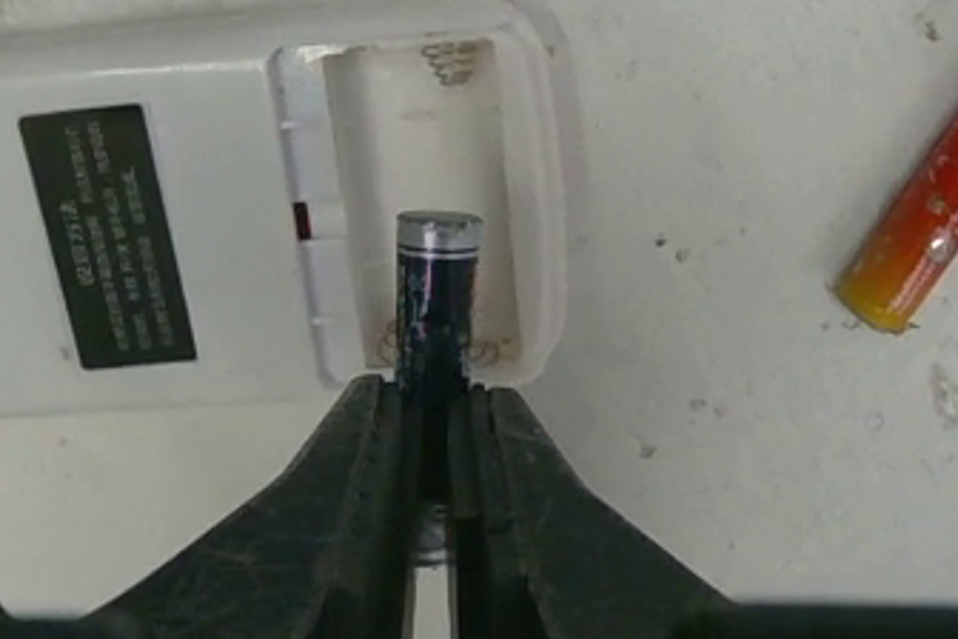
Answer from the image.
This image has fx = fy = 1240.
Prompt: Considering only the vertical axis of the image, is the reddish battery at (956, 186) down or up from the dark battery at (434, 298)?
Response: up

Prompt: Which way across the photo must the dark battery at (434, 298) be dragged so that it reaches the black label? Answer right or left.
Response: left

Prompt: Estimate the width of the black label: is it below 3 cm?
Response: Yep

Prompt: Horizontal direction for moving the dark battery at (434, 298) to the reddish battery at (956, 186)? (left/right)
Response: right

